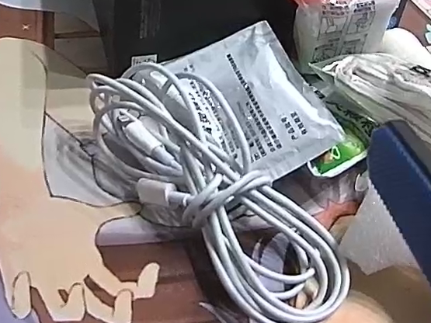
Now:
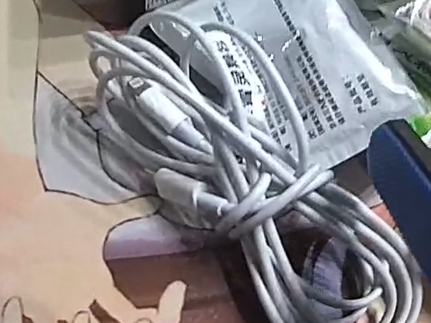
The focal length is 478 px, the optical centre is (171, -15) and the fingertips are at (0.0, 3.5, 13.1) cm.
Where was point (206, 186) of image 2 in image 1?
[175, 188]
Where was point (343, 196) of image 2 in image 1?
[280, 196]
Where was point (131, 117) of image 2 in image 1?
[119, 144]
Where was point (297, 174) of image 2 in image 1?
[243, 176]
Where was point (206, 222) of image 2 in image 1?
[176, 219]
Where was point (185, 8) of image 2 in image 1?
[163, 66]
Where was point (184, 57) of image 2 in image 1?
[161, 99]
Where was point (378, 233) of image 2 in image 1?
[311, 228]
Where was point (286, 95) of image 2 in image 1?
[238, 129]
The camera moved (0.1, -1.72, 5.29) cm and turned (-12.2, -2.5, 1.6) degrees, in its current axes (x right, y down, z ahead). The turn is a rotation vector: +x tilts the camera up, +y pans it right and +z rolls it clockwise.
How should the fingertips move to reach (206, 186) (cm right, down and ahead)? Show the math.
Match in image 1: (175, 188)
Lens distortion: large, but it has little effect on this depth
With the camera's turn undone = (175, 188) rotated by (12.2, 2.5, -1.6) degrees = (199, 76)
Parallax in y = 76 - 186 = -110 px
Pixels from centre = 76 - (-15) = 91 px
Depth = (focal length × move down - pixels from centre × move ahead) / parallax = (478 × (-1.72) - 91 × 5.29) / (-110) = (-822.16 - 481.39) / (-110) = -1303.55 / (-110) = 11.9 cm
Right of the camera ≈ 0.9 cm
Down from the camera ≈ 5.3 cm
Offset = (right, down, depth) - fingertips = (0.9, 5.3, 11.9) - (0.0, 3.5, 13.1) = (0.9, 1.8, -1.2) cm
Between the fingers? maybe
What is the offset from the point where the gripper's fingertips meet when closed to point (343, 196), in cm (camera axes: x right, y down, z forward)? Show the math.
Match in image 1: (280, 196)
Lens distortion: large, but it has little effect on this depth
With the camera's turn undone = (280, 196) rotated by (12.2, 2.5, -1.6) degrees = (298, 82)
Parallax in y = 82 - 196 = -114 px
Pixels from centre = 82 - (-15) = 97 px
Depth = (focal length × move down - pixels from centre × move ahead) / parallax = (478 × (-1.72) - 97 × 5.29) / (-114) = (-822.16 - 513.13) / (-114) = -1335.29 / (-114) = 11.7 cm
Right of the camera ≈ 4.8 cm
Down from the camera ≈ 5.8 cm
Offset = (right, down, depth) - fingertips = (4.8, 5.8, 11.7) - (0.0, 3.5, 13.1) = (4.8, 2.3, -1.4) cm
Between the fingers? no
